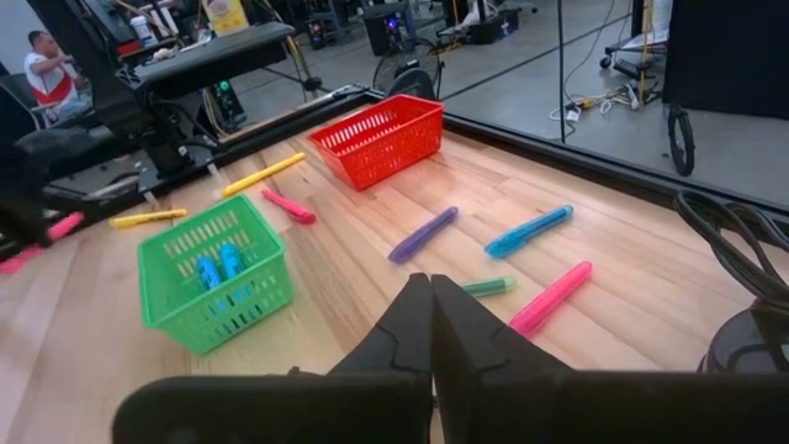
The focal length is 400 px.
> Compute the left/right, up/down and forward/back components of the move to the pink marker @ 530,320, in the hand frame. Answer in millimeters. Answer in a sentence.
81 millimeters right, 94 millimeters down and 126 millimeters forward to get there.
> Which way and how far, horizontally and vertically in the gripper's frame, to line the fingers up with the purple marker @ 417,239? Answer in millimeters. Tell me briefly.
You'd move 13 millimeters right and 85 millimeters down.
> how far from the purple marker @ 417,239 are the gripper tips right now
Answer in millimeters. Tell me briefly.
Distance is 255 millimeters.
